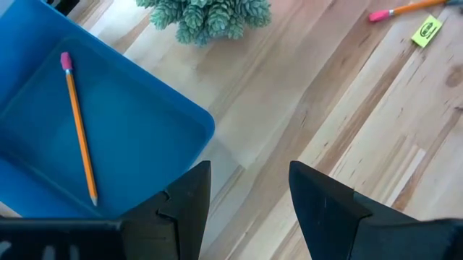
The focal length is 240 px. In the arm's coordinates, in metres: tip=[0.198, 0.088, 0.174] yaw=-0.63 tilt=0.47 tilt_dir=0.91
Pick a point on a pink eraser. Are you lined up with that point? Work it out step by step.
Pink eraser: pixel (66, 63)
Where the gripper would land: (239, 165)
Gap right in the image ≈ -0.221 m
Gap up in the image ≈ 0.130 m
Image right, in the arm's axes = (cos(yaw), sin(yaw)) = (cos(-0.63), sin(-0.63)) = (0.808, -0.589)
Image up, in the arm's axes = (-sin(yaw), cos(yaw)) = (0.589, 0.808)
Move = gap right * image right + gap up * image up = -0.221 * (0.808, -0.589) + 0.130 * (0.589, 0.808) = (-0.102, 0.235) m
Goal = tip + move = (0.198, 0.088) + (-0.102, 0.235) = (0.096, 0.323) m
Distance to move = sqrt((-0.102)^2 + 0.235^2) = 0.256 m
Lined up (within 0.02 m)? 0.256 >= 0.02, so no
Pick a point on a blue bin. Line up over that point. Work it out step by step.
Blue bin: pixel (150, 128)
Where the gripper would land: (239, 165)
Gap right in the image ≈ -0.115 m
Gap up in the image ≈ 0.047 m
Image right, in the arm's axes = (cos(yaw), sin(yaw)) = (cos(-0.63), sin(-0.63)) = (0.808, -0.589)
Image up, in the arm's axes = (-sin(yaw), cos(yaw)) = (0.589, 0.808)
Move = gap right * image right + gap up * image up = -0.115 * (0.808, -0.589) + 0.047 * (0.589, 0.808) = (-0.065, 0.106) m
Goal = tip + move = (0.198, 0.088) + (-0.065, 0.106) = (0.133, 0.194) m
Distance to move = sqrt((-0.065)^2 + 0.106^2) = 0.124 m
Lined up already (within 0.02 m)? 0.124 >= 0.02, so no
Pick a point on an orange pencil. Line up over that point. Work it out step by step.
Orange pencil: pixel (377, 16)
Where the gripper would land: (239, 165)
Gap right in the image ≈ 0.188 m
Gap up in the image ≈ 0.199 m
Image right, in the arm's axes = (cos(yaw), sin(yaw)) = (cos(-0.63), sin(-0.63)) = (0.808, -0.589)
Image up, in the arm's axes = (-sin(yaw), cos(yaw)) = (0.589, 0.808)
Move = gap right * image right + gap up * image up = 0.188 * (0.808, -0.589) + 0.199 * (0.589, 0.808) = (0.269, 0.050) m
Goal = tip + move = (0.198, 0.088) + (0.269, 0.050) = (0.467, 0.138) m
Distance to move = sqrt(0.269^2 + 0.050^2) = 0.274 m
Lined up already (within 0.02 m)? 0.274 >= 0.02, so no
